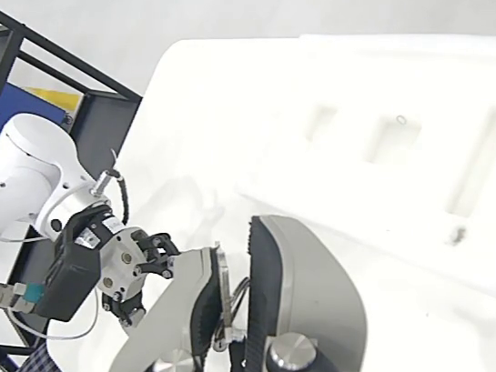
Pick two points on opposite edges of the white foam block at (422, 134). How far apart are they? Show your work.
True size: about 20.7 cm
Edges: (377, 247), (462, 36)
Apparent size = sqrt((462 - 377)^2 + (247 - 36)^2) = 227 px
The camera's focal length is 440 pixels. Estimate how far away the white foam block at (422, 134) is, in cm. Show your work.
Distance = focal length * true size / apparent size = 440 * 20.7 / 227 = 40.1 cm
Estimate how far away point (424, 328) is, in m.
0.385
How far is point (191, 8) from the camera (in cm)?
184.2
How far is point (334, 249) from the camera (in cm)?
46.5
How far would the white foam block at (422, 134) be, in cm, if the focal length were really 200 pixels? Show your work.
Distance = focal length * true size / apparent size = 200 * 20.7 / 227 = 18.2 cm
